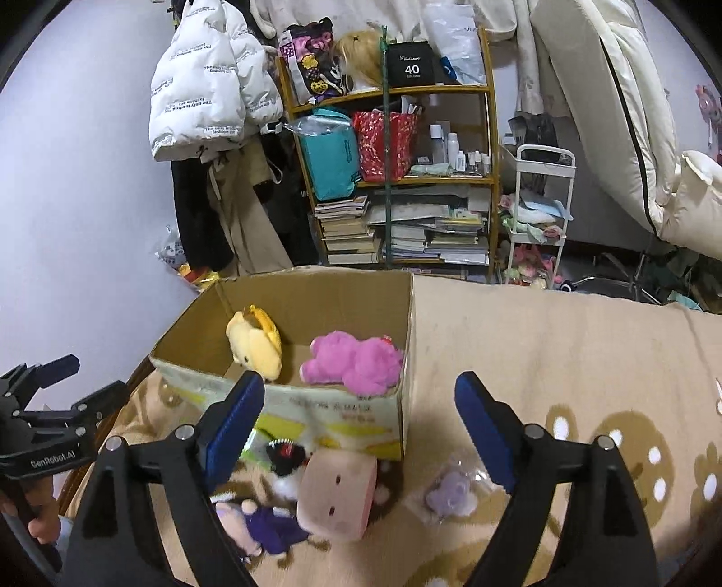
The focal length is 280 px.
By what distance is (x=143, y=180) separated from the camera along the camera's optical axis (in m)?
0.802

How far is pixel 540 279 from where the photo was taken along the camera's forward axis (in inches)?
34.38

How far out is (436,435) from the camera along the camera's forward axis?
0.238m

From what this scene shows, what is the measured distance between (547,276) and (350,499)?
103.4 centimetres

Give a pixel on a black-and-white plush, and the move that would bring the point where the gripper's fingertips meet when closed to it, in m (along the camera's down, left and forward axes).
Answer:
(284,456), offset (0.096, 0.064, 0.074)

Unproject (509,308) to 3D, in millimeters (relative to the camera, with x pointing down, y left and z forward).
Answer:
(13, -213, 355)

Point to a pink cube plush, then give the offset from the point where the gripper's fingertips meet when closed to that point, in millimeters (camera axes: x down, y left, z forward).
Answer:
(336, 497), offset (108, 18, 37)

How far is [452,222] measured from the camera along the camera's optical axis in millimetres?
948

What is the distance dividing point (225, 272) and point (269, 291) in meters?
0.839

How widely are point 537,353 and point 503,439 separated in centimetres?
27.8

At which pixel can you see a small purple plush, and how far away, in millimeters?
(451, 492), 184 millimeters

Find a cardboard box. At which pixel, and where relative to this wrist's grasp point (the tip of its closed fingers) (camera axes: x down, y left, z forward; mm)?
(325, 407), offset (34, 23, 43)

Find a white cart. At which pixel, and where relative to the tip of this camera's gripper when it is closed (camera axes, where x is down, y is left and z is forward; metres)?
(539, 212), offset (-0.307, -0.560, 0.576)

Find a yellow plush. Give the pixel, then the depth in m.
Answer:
[255,346], 0.278 m

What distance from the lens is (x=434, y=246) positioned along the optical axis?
3.400 feet

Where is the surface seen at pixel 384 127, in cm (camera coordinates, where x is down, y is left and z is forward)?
(-53.3, -7.8, 74.4)

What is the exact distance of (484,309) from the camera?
36.2 centimetres

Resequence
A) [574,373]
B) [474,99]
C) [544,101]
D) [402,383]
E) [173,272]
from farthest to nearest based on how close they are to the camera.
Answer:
1. [173,272]
2. [474,99]
3. [544,101]
4. [574,373]
5. [402,383]

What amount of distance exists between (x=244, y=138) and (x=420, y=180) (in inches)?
25.04

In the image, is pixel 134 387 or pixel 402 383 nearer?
pixel 402 383

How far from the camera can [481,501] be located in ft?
0.582

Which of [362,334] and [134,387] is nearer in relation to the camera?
[362,334]

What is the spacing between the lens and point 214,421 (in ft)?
0.245
